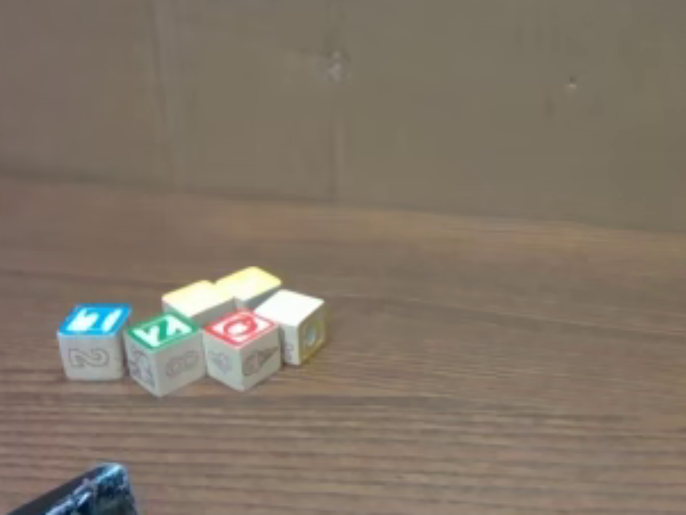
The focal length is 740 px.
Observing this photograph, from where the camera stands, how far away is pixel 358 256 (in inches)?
22.27

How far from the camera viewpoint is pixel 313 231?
1.988 feet

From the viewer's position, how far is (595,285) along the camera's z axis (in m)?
0.51

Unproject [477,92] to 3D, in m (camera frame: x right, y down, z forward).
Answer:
(0.108, -0.132, 0.579)

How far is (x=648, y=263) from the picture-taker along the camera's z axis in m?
0.54

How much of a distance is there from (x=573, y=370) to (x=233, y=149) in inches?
14.46

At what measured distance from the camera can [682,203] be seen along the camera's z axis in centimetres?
56.8

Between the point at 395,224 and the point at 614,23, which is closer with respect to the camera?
the point at 614,23

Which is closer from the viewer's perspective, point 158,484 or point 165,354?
point 158,484

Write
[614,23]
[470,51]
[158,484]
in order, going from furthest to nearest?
[470,51], [614,23], [158,484]

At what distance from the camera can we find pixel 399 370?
1.424 feet

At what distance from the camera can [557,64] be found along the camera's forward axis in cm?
55.2

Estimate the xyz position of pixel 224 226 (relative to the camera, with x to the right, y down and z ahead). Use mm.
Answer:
(-90, -25, 620)

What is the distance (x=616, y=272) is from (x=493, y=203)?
13.1 cm

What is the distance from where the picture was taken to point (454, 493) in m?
0.34

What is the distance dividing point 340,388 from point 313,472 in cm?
6.6

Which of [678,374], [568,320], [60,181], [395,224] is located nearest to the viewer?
[678,374]

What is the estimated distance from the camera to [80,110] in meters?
0.69

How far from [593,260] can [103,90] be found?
17.19 inches

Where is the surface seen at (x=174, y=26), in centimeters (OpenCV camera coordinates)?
(-13.2, -18.8, 62.9)

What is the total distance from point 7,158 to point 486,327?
49.3cm

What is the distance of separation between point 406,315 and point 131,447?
0.597ft

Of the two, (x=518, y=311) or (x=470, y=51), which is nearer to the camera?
(x=518, y=311)
